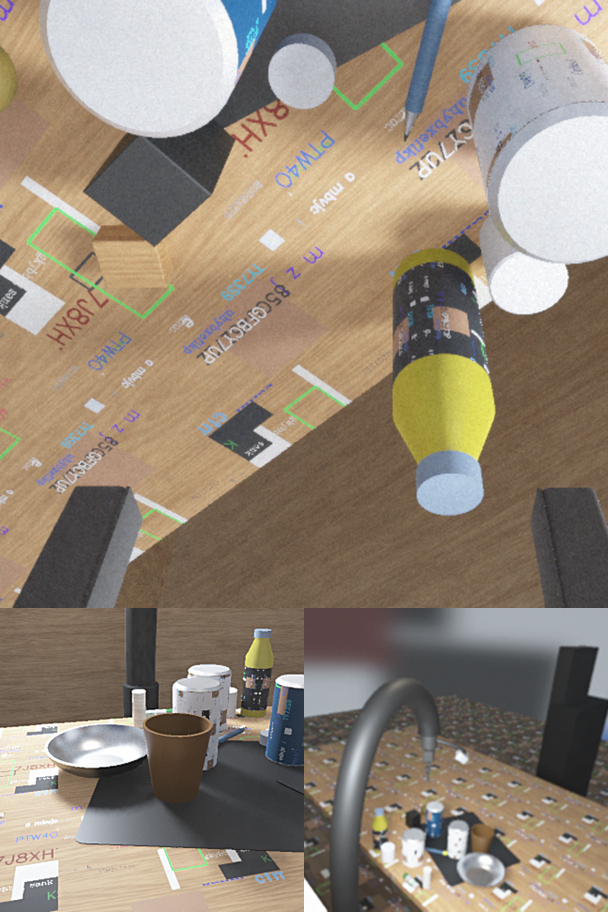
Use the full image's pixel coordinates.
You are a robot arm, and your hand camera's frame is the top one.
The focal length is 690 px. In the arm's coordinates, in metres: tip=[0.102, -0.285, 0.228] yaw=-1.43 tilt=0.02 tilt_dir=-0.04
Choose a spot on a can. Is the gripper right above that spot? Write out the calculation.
Can: at (151, 57)
Where the gripper would land: (373, 18)
Error right in the picture ≈ -0.073 m
Error up in the picture ≈ 0.019 m (as if seen from straight overhead; perspective puts the point's pixel below the landing spot)
Picture right, in the arm's axes = (cos(yaw), sin(yaw)) = (cos(-1.43), sin(-1.43)) = (0.140, -0.990)
Picture up, in the arm's axes = (-sin(yaw), cos(yaw)) = (0.990, 0.140)
Move = error right × picture right + error up × picture up = -0.073 × (0.140, -0.990) + 0.019 × (0.990, 0.140) = (0.009, 0.075) m
Target = tip + move = (0.102, -0.285) + (0.009, 0.075) = (0.111, -0.210) m
Length of the move = √(0.009² + 0.075²) = 0.076 m
Lined up (within 0.02 m)? 0.076 ≥ 0.02, so no
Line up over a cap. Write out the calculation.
Cap: at (303, 71)
Where the gripper would land: (373, 18)
Error right in the picture ≈ -0.035 m
Error up in the picture ≈ -0.021 m
Picture right, in the arm's axes = (cos(yaw), sin(yaw)) = (cos(-1.43), sin(-1.43)) = (0.140, -0.990)
Picture up, in the arm's axes = (-sin(yaw), cos(yaw)) = (0.990, 0.140)
Move = error right × picture right + error up × picture up = -0.035 × (0.140, -0.990) + (-0.021) × (0.990, 0.140) = (-0.026, 0.032) m
Target = tip + move = (0.102, -0.285) + (-0.026, 0.032) = (0.076, -0.253) m
Length of the move = √((-0.026)² + 0.032²) = 0.041 m
Lined up to begin with (within 0.02 m)? 0.041 ≥ 0.02, so no
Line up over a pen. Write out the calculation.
Pen: at (425, 62)
Where the gripper would land: (373, 18)
Error right in the picture ≈ 0.026 m
Error up in the picture ≈ -0.019 m
Picture right, in the arm's axes = (cos(yaw), sin(yaw)) = (cos(-1.43), sin(-1.43)) = (0.140, -0.990)
Picture up, in the arm's axes = (-sin(yaw), cos(yaw)) = (0.990, 0.140)
Move = error right × picture right + error up × picture up = 0.026 × (0.140, -0.990) + (-0.019) × (0.990, 0.140) = (-0.015, -0.028) m
Target = tip + move = (0.102, -0.285) + (-0.015, -0.028) = (0.087, -0.313) m
Length of the move = √((-0.015)² + (-0.028)²) = 0.032 m
Lined up to begin with (within 0.02 m)? 0.032 ≥ 0.02, so no
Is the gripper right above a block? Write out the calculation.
Block: at (161, 178)
Where the gripper would land: (373, 18)
Error right in the picture ≈ -0.100 m
Error up in the picture ≈ -0.056 m
Picture right, in the arm's axes = (cos(yaw), sin(yaw)) = (cos(-1.43), sin(-1.43)) = (0.140, -0.990)
Picture up, in the arm's axes = (-sin(yaw), cos(yaw)) = (0.990, 0.140)
Move = error right × picture right + error up × picture up = -0.100 × (0.140, -0.990) + (-0.056) × (0.990, 0.140) = (-0.069, 0.091) m
Target = tip + move = (0.102, -0.285) + (-0.069, 0.091) = (0.033, -0.194) m
Length of the move = √((-0.069)² + 0.091²) = 0.114 m
Lined up (within 0.02 m)? 0.114 ≥ 0.02, so no
